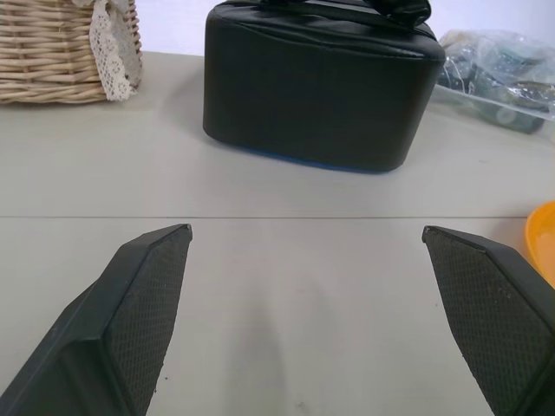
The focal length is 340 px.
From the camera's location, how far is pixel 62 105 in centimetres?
33.9

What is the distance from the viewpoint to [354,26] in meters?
0.264

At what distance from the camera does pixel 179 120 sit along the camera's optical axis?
0.343 metres

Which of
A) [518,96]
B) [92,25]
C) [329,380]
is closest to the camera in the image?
[329,380]

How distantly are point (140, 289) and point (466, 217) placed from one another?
0.870ft

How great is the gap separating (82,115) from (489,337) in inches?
14.34

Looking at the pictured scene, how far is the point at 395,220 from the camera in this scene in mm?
253

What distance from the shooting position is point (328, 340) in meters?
0.162

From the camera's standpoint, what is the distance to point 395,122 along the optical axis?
27.8 cm

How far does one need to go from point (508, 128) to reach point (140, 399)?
517mm

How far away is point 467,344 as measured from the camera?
7.9 centimetres

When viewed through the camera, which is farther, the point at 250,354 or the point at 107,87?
the point at 107,87

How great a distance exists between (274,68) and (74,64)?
0.630 ft

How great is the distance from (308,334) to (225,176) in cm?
15.2

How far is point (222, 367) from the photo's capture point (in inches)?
5.81

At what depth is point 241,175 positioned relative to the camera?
280 mm

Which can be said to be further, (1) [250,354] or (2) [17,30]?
(2) [17,30]

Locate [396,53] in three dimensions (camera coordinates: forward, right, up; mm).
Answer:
(249, 87, 115)

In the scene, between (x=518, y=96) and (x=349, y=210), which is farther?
(x=518, y=96)

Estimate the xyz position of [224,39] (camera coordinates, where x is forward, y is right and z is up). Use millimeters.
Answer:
(258, -41, 129)

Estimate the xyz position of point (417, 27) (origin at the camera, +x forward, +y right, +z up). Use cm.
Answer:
(28.9, 11.9, 15.6)

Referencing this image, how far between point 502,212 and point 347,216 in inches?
5.29

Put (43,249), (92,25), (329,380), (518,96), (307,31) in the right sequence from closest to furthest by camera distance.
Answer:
(329,380)
(43,249)
(307,31)
(92,25)
(518,96)
